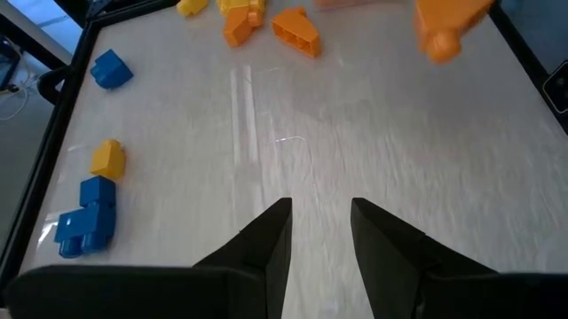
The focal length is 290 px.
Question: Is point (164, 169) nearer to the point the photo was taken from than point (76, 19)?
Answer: Yes

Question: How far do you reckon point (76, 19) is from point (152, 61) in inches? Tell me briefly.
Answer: I'd say 60.3 inches.

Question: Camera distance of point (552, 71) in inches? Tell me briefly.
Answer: Its depth is about 13.7 inches.

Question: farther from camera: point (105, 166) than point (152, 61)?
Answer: No

